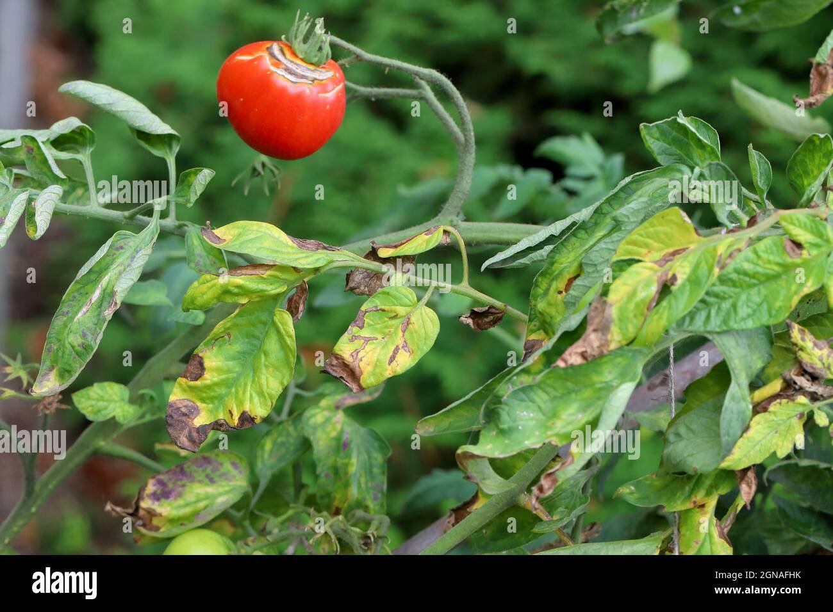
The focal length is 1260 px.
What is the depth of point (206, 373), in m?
0.513
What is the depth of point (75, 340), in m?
0.506
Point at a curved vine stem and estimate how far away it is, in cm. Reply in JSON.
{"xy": [432, 101], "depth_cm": 59.7}
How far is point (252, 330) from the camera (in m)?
0.519
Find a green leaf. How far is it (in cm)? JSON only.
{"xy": [593, 249], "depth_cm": 49.9}
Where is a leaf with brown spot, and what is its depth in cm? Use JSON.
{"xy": [91, 307], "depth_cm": 50.8}
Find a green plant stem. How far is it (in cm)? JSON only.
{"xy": [437, 285], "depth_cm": 51.8}
